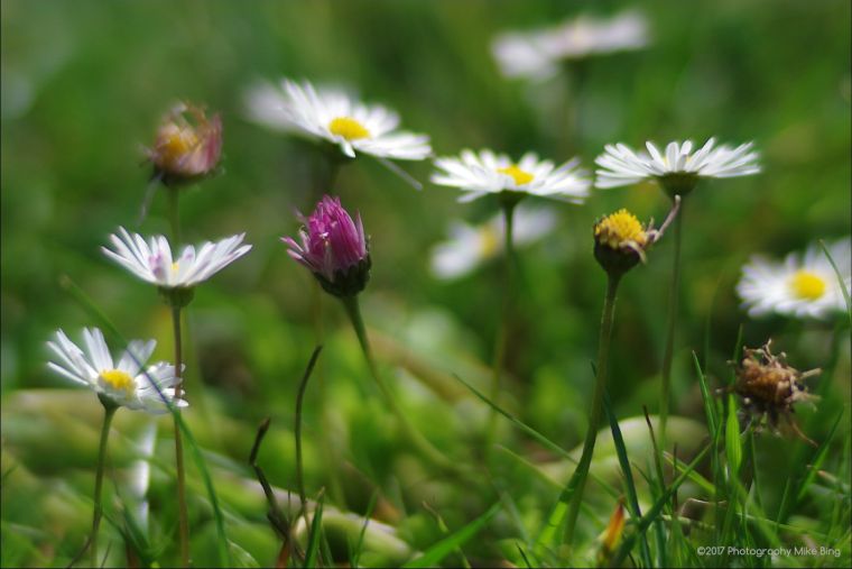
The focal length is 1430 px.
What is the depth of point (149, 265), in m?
0.18
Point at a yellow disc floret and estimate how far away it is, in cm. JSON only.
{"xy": [620, 230], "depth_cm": 17.9}
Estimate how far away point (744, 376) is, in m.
0.18
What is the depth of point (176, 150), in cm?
20.9
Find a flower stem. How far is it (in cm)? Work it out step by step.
Pixel: (596, 409)
Endpoints: (570, 545), (617, 276)
Size in pixels = √((617 − 570)² + (545 − 276)²) = 273 px
Physical size ≈ 3.4 cm
Distance = focal length × physical size ÷ size in pixels = 1430 × 3.4 ÷ 273 = 17.8 cm
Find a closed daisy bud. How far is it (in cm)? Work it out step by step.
Pixel: (333, 248)
Endpoints: (316, 205), (353, 295)
Size in pixels = √((353 − 316)² + (295 − 205)²) = 97 px
Physical size ≈ 1.3 cm
Distance = focal length × physical size ÷ size in pixels = 1430 × 1.3 ÷ 97 = 19.2 cm
